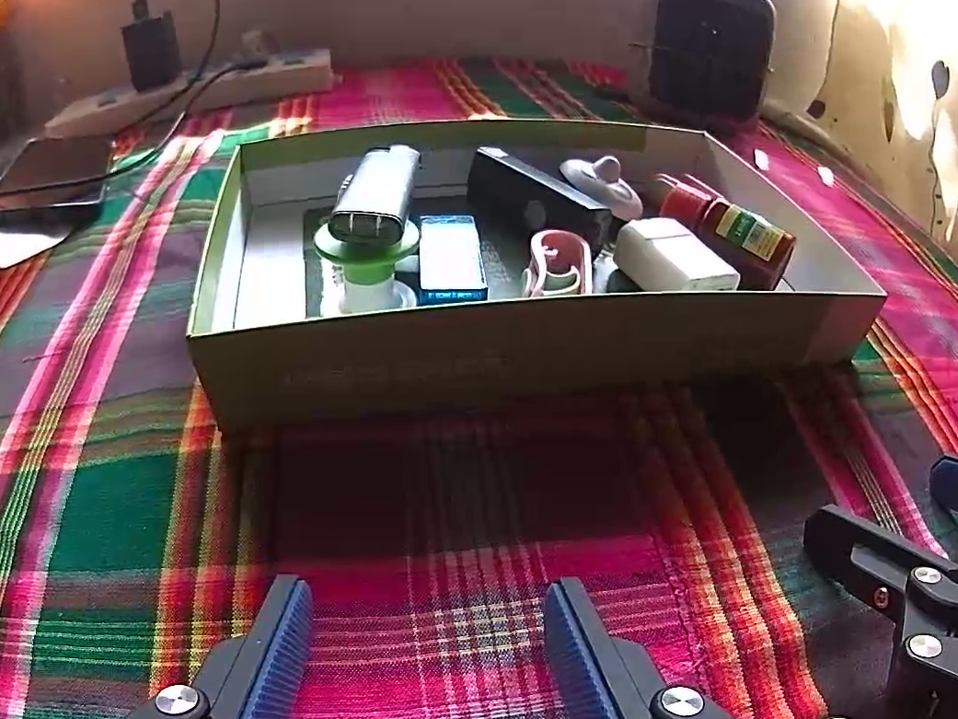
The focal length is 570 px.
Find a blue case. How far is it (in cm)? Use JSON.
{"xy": [452, 258], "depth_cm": 18.5}
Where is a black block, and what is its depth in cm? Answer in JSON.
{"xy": [533, 198], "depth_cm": 20.7}
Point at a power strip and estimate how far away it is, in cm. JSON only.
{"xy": [206, 87], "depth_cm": 36.7}
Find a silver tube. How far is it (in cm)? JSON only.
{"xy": [376, 198], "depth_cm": 16.0}
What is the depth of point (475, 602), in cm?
12.7
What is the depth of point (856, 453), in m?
0.154
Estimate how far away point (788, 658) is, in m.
0.113
